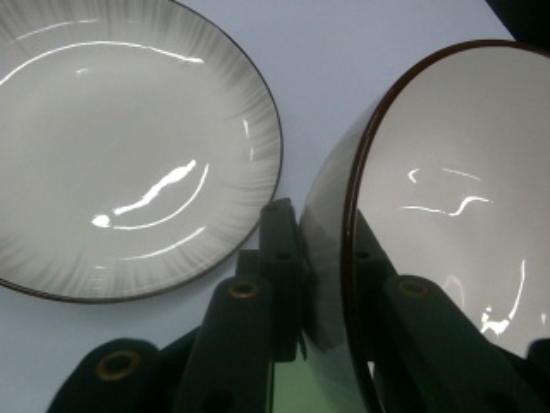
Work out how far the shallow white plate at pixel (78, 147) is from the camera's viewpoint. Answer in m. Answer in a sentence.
It's roughly 0.20 m from the lens.
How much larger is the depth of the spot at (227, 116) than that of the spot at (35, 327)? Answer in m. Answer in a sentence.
The spot at (227, 116) is 0.05 m farther back.
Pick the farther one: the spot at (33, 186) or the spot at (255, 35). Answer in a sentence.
My answer is the spot at (255, 35).
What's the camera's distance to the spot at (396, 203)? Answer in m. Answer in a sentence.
It's 0.13 m away.
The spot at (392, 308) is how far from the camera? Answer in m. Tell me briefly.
Looks like 0.06 m.
